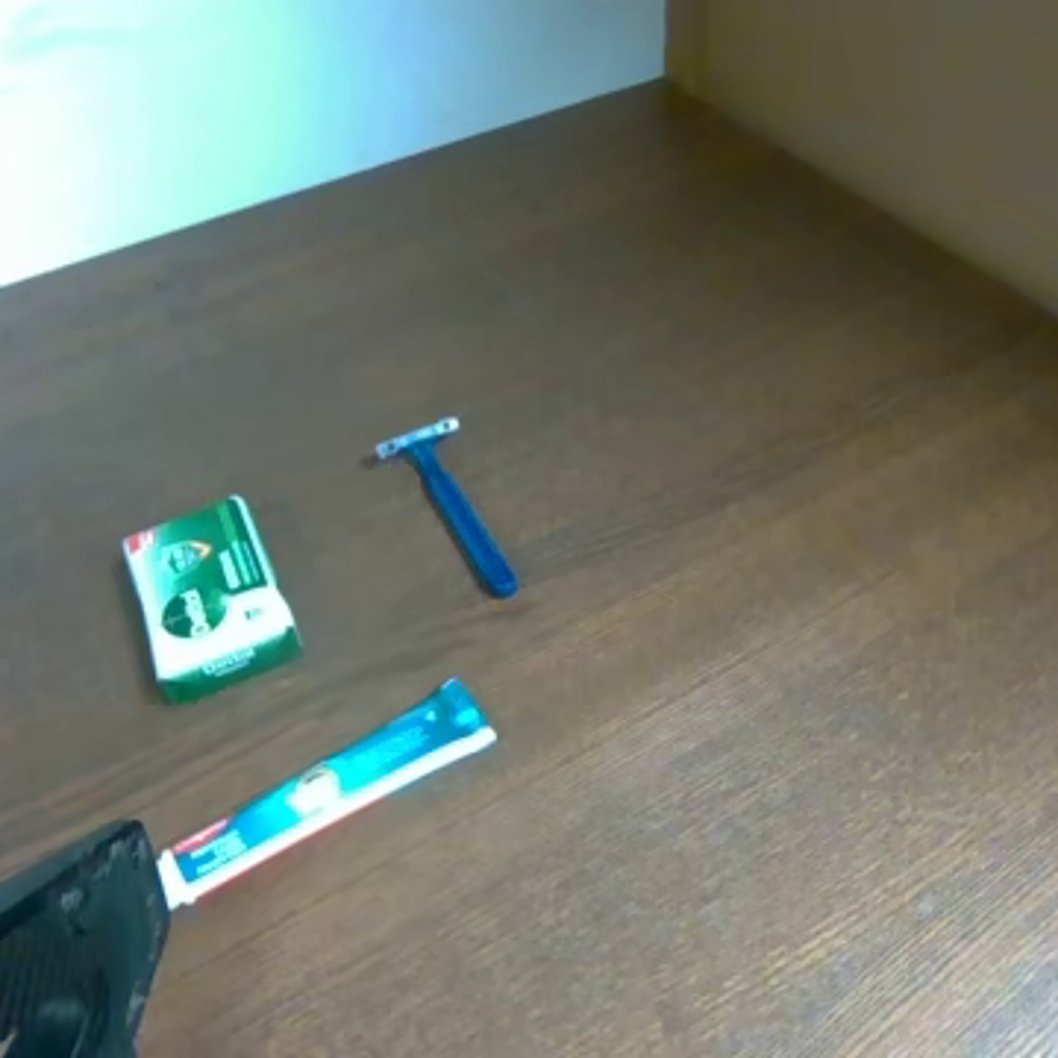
> For this image, determine the depth of the toothpaste tube near x=439, y=733. I need it in millimetres. Roughly is fine.
384
> width check, the green packet near x=218, y=618 vs 120 mm: is it wider
Write 1 for yes and 0 for no.
0
> The toothpaste tube near x=439, y=733 and the blue razor near x=412, y=442: distance? I need it in millimetres. Roughly is fine.
175
> Need depth of the green packet near x=218, y=618 from the camera. I need it in millimetres. Roughly is fine.
402
